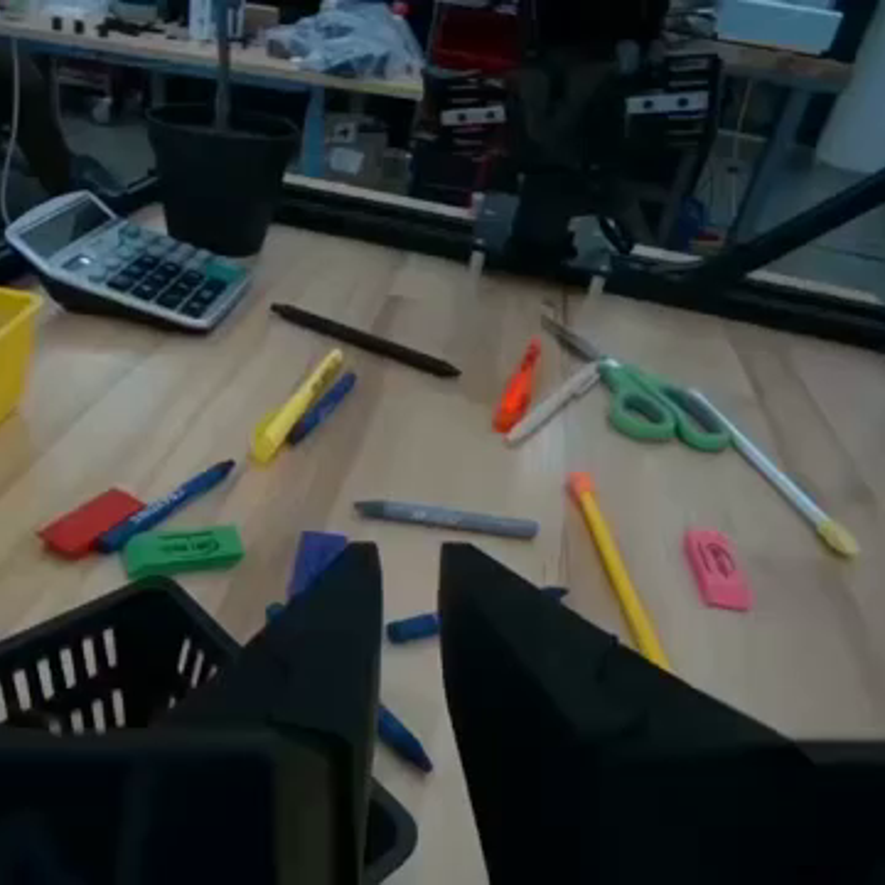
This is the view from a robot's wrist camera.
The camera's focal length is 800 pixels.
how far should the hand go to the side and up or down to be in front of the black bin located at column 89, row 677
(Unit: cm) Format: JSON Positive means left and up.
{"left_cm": 8.9, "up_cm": -9.1}

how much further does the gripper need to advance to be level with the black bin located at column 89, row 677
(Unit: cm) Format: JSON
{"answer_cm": 10.5}

